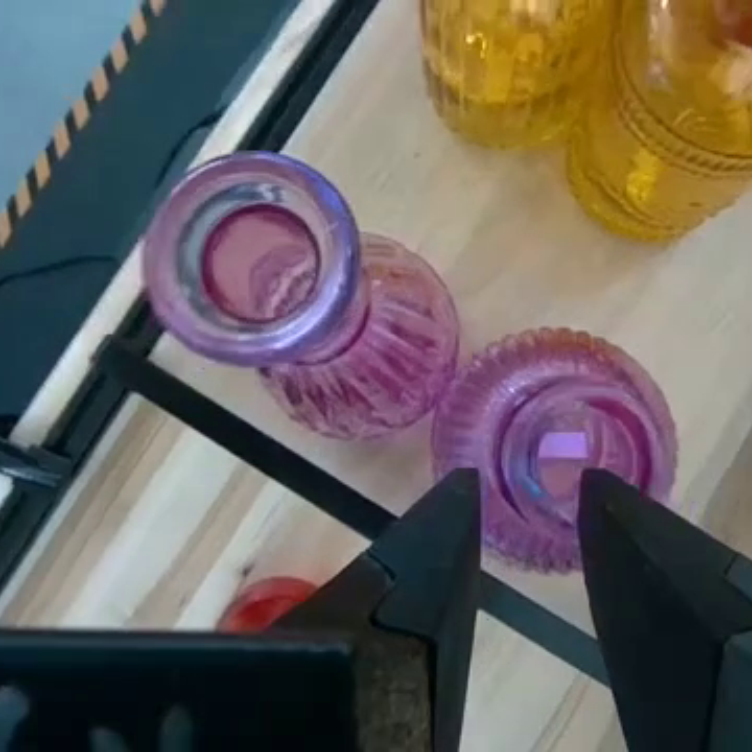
The off-center distance of the yellow vase at pixel column 730, row 80 from the gripper centerline is 49 mm right.
The off-center distance of the ribbed pink vase at pixel column 339, row 316 from the gripper centerline is 32 mm left.
The approach-axis offset between the TCP and the ribbed pink vase at pixel column 339, row 316 is 9 mm.
The yellow vase at pixel column 730, row 80 sits 157 mm from the camera.
